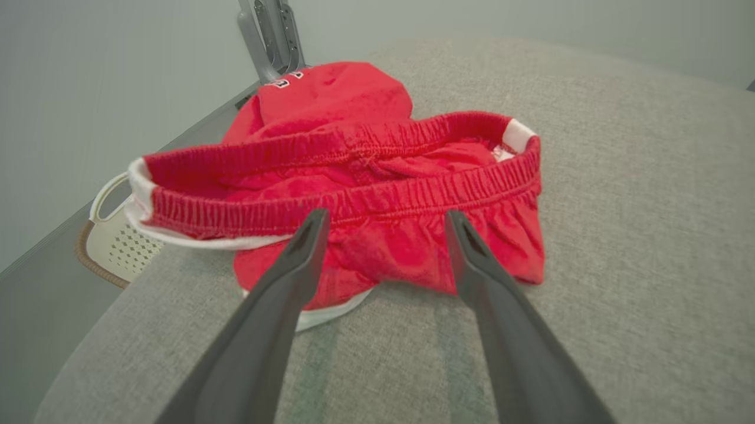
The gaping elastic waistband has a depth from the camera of 13 cm.
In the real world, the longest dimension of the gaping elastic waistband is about 19 cm.
